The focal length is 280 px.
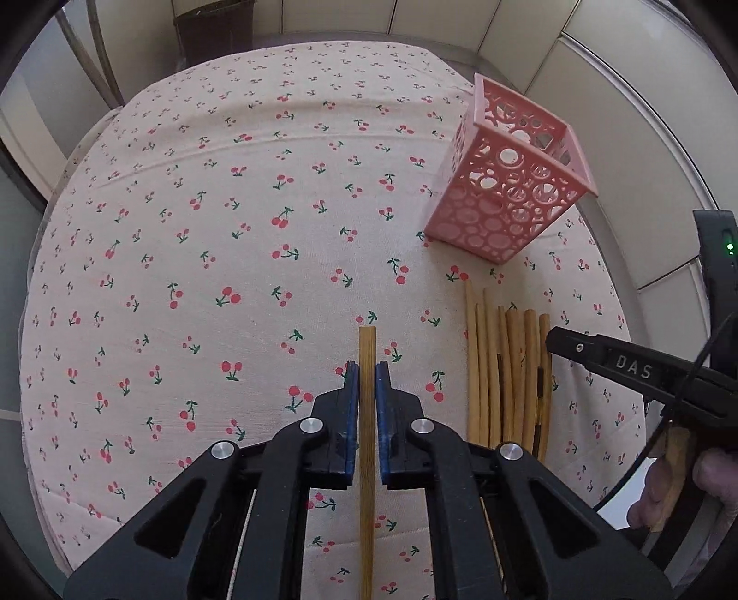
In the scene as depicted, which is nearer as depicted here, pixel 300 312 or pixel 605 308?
pixel 300 312

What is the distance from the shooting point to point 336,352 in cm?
16.2

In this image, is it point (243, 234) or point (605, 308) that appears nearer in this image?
point (243, 234)

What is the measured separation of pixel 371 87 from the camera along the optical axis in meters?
0.25

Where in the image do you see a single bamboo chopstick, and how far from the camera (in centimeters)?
[367,343], 12.5 centimeters

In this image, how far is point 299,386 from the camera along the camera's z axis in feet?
0.50

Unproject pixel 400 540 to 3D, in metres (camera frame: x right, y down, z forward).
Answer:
(0.019, 0.145, 0.127)

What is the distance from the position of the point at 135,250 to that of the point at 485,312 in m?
0.26

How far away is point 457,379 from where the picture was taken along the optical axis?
16.7cm

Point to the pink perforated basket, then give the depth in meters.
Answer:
(513, 194), 0.132 meters

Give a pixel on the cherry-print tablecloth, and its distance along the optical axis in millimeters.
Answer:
(230, 231), 177 millimeters

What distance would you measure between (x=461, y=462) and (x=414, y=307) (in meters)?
0.13

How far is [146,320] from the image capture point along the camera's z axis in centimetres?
14.7

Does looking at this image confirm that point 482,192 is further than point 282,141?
No

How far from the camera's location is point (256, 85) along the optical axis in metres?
0.23

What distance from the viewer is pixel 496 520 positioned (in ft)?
0.16

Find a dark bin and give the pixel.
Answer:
(211,24)

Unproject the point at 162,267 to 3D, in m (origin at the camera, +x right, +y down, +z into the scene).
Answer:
(-0.145, -0.024, 0.161)

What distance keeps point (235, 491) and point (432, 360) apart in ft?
0.45

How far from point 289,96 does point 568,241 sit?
1.032 feet

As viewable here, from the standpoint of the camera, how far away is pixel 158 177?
0.606 ft
